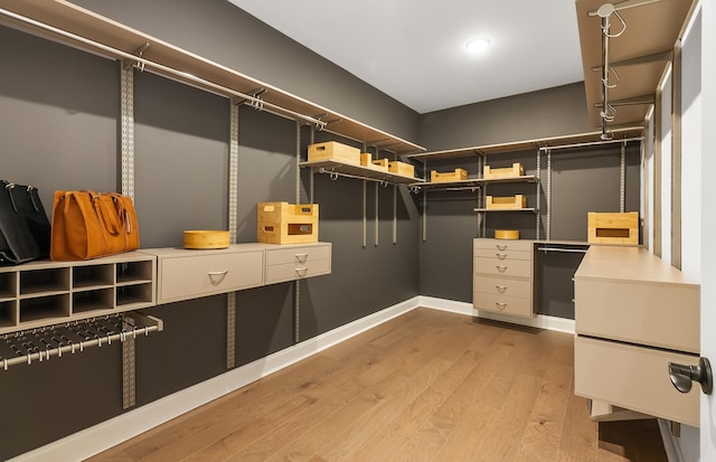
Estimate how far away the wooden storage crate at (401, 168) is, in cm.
369.9
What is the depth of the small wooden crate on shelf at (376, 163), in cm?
327.9
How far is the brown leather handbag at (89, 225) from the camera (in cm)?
146.0
